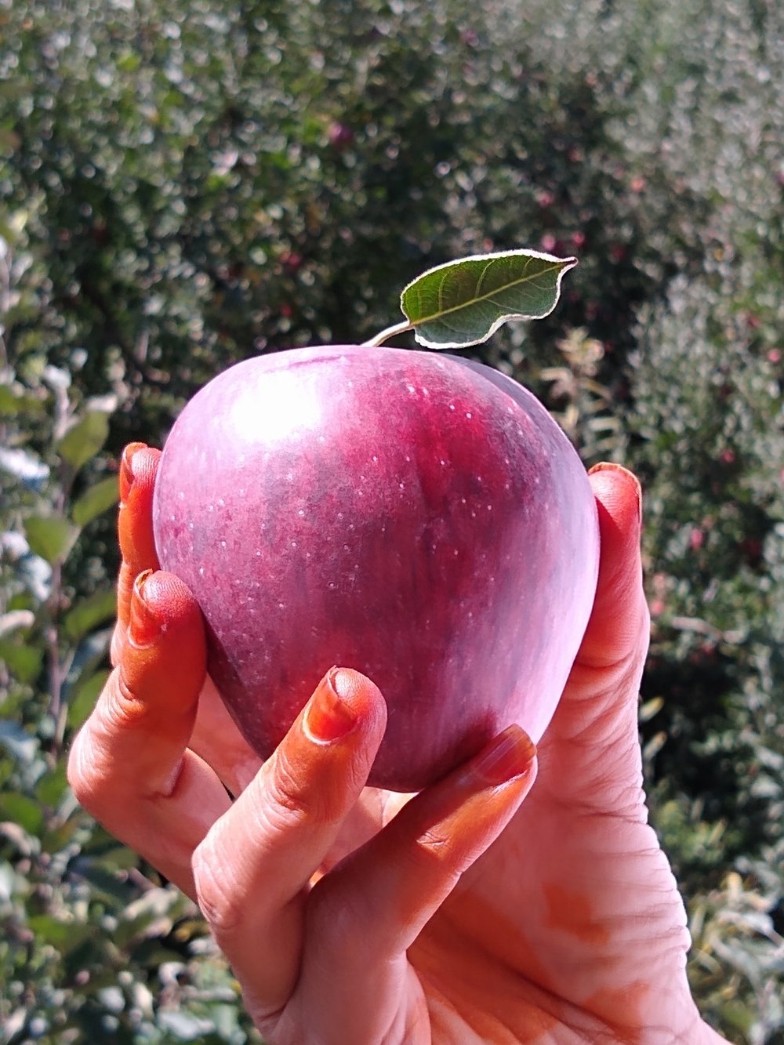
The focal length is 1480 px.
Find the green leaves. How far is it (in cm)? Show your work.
Position in the image: (480, 295)
Opposite edges: (372, 342), (576, 263)
Apparent size = sqrt((576 - 372)**2 + (342 - 263)**2) = 219 px
Real size ~ 4.2 cm
Distance from the camera = focal length * real size / apparent size = 1480 * 4.2 / 219 = 28.4 cm
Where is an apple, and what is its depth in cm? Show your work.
Position in the image: (382, 543)
Opposite edges: (179, 418), (571, 662)
Apparent size = sqrt((571 - 179)**2 + (662 - 418)**2) = 462 px
Real size ~ 8.4 cm
Distance from the camera = focal length * real size / apparent size = 1480 * 8.4 / 462 = 26.9 cm
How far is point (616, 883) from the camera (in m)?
0.347
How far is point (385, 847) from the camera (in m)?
0.266
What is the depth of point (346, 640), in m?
0.262
